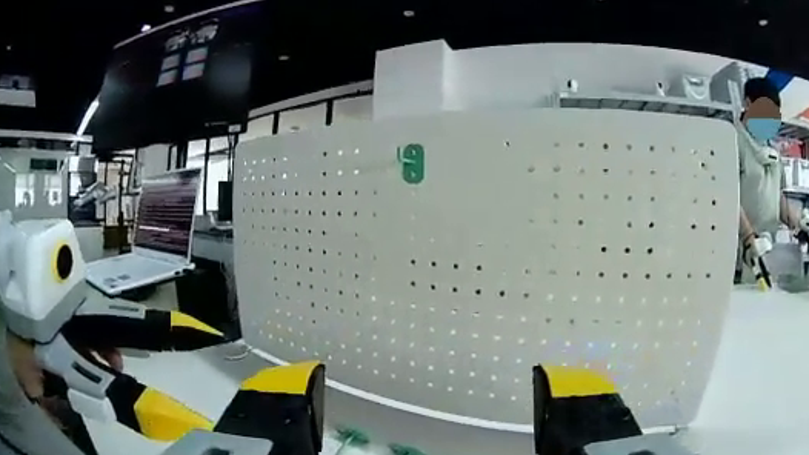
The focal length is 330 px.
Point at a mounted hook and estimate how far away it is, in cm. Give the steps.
Location: (411, 162)
Endpoints: (411, 143), (411, 183)
Size in the image = 183 - 143 = 40 px
True size ≈ 4.5 cm
Depth = focal length · true size / size in the image = 330 · 4.5 / 40 = 37.1 cm
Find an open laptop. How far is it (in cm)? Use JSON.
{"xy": [151, 237], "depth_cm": 66.2}
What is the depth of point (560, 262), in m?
0.30
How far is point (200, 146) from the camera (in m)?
4.93
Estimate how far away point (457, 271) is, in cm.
34.5
